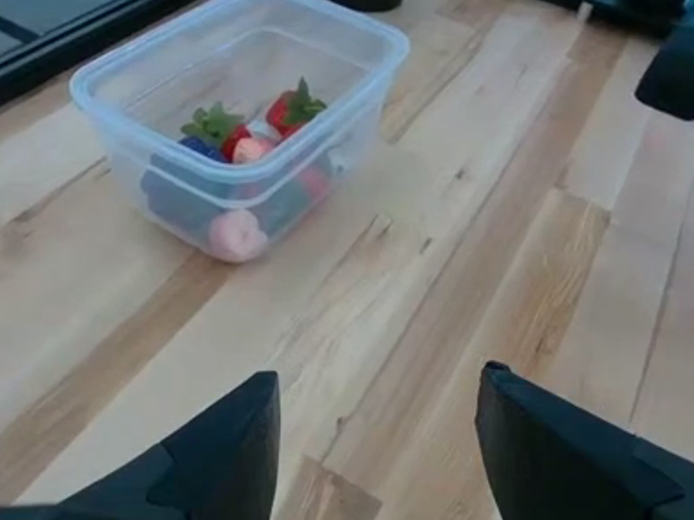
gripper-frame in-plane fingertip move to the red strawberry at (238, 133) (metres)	left by 0.06 and up by 0.03
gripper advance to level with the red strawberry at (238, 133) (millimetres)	280
